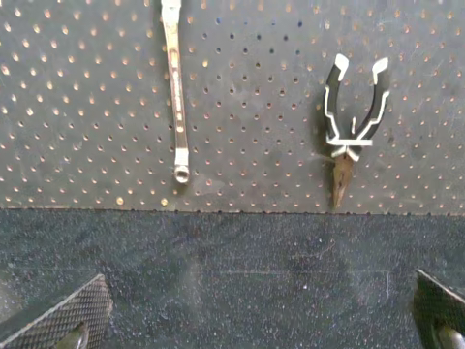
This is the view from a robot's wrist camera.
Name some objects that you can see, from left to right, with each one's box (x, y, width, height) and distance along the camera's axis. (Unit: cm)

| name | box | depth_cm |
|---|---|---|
| metal wrench | [162, 0, 28, 184] | 27.6 |
| needle nose pliers | [324, 54, 65, 153] | 34.3 |

